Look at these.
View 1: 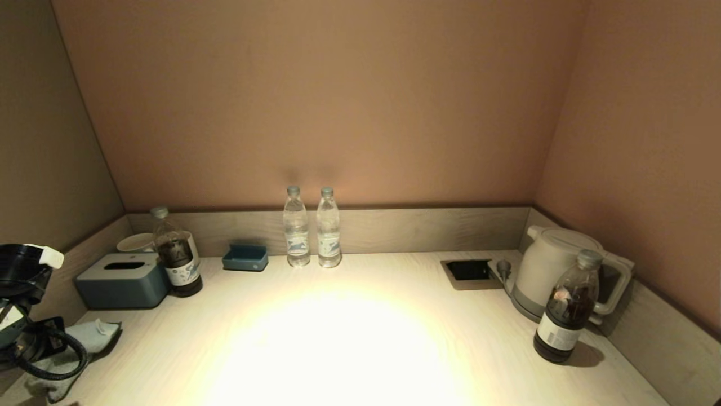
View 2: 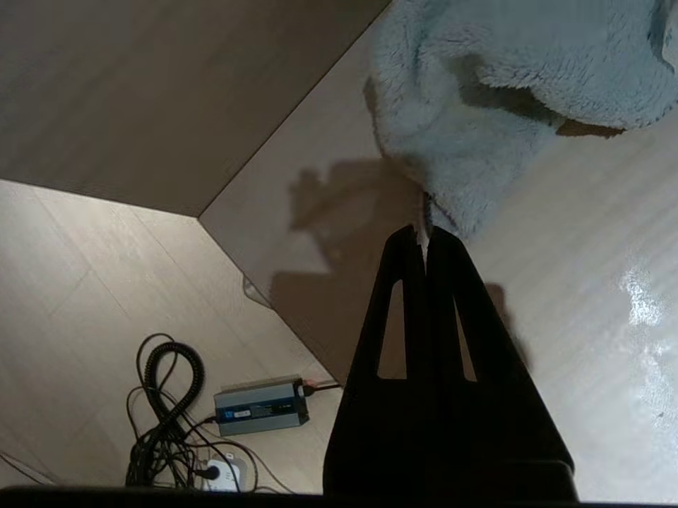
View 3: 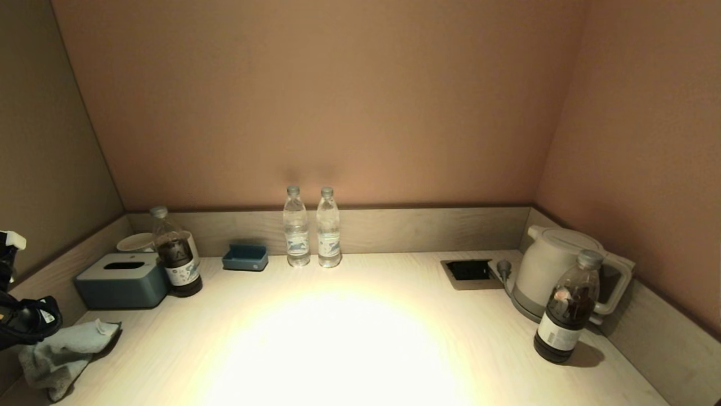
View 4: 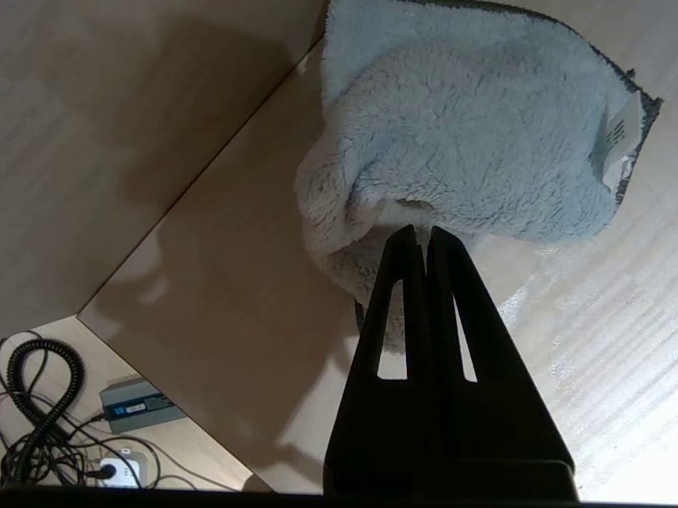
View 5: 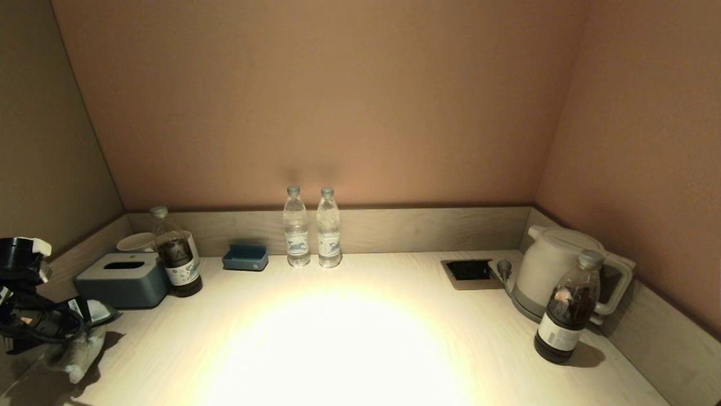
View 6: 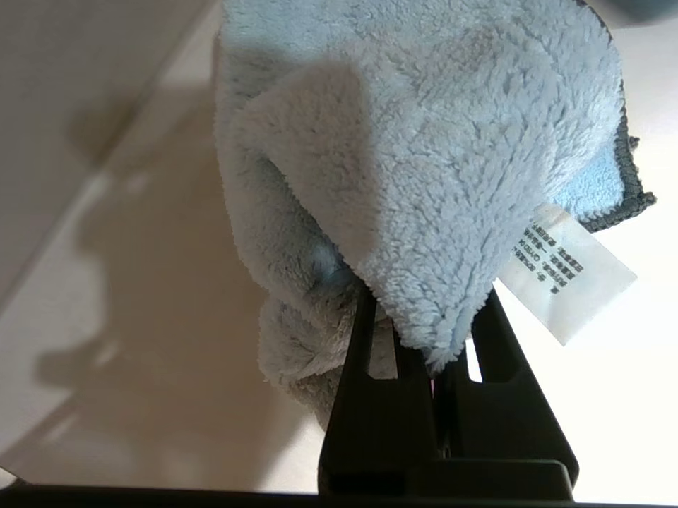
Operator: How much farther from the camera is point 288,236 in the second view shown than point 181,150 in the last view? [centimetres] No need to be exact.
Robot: 6 cm
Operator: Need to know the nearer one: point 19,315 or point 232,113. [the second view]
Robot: Point 232,113
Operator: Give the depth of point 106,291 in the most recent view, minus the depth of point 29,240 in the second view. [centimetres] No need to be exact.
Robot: -112 cm
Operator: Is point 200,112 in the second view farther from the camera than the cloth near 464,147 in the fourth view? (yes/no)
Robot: Yes
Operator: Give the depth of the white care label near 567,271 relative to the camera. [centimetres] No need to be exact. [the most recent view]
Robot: Roughly 10 cm
